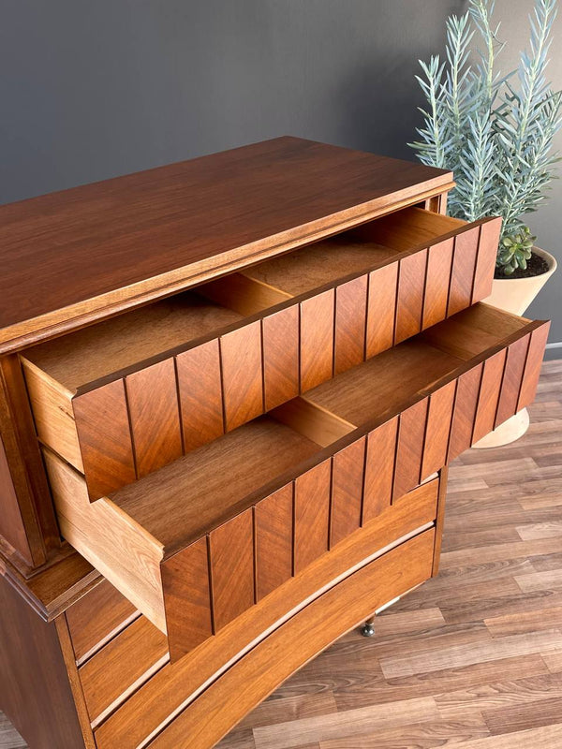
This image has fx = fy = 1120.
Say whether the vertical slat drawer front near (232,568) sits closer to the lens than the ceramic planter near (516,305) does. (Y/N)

Y

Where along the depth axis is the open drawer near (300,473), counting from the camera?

1.48 m

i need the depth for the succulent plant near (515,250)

2.72 m

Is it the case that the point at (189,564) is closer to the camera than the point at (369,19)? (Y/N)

Y

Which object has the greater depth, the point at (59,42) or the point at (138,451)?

The point at (59,42)

